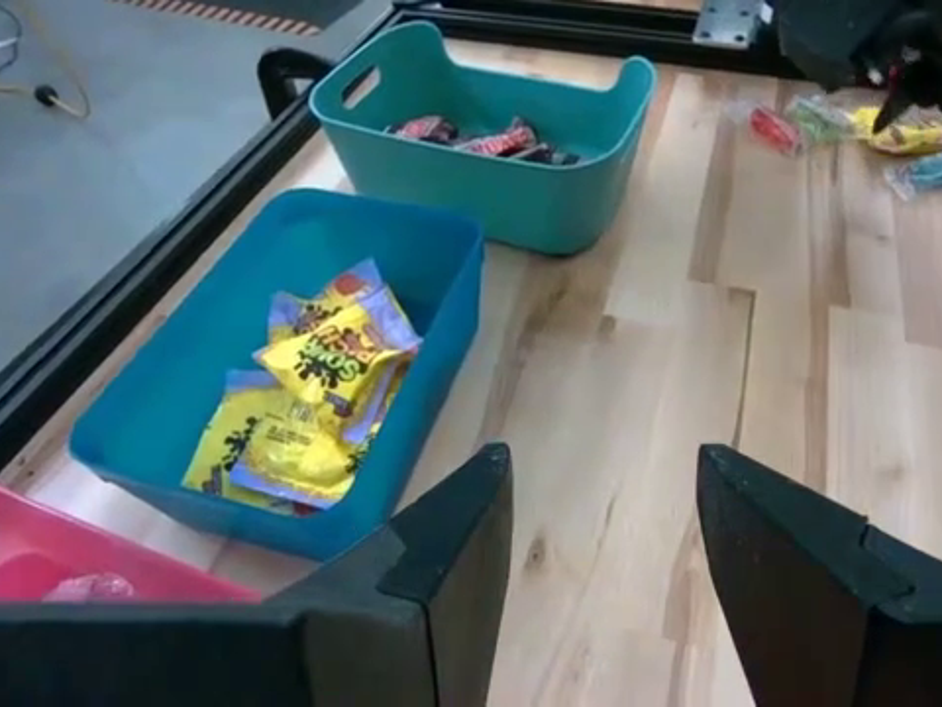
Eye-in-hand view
Would tapping the yellow square packet @ <328, 364> from the right move it closer to the middle of the image? -> no
Should a centred tool travel away from or towards the left side of the frame to grab the teal plastic bin @ <318, 228>? -> towards
